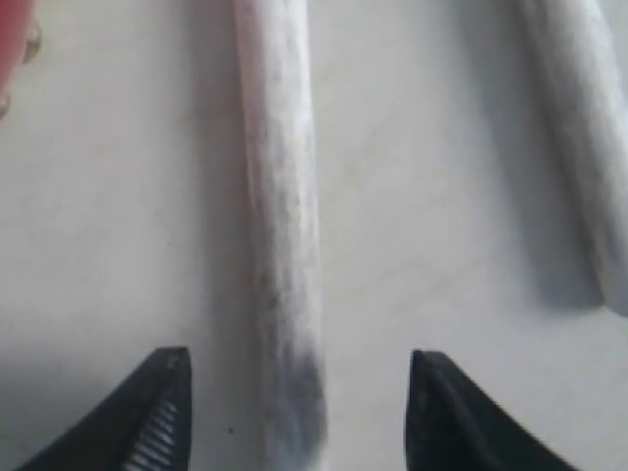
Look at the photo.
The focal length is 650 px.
[request] If I'm looking through this camera, how far away is the point at column 245, row 201?
[reply] 13.5 centimetres
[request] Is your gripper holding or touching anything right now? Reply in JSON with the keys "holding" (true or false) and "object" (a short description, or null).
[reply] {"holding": false, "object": null}
[request] Say how far the stick seen at column 278, row 200 is from the point at column 444, row 209.
[reply] 3.5 centimetres
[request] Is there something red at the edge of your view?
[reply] Yes, at the upper left.
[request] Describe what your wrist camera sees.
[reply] Two pale, mottled rod-like objects lie on a light grey surface, one running down the middle and the other at the upper right. Part of something red shows at the upper left edge, with small shiny bits beside it. Two dark, ridged gripper fingers reach in from the bottom of the view.
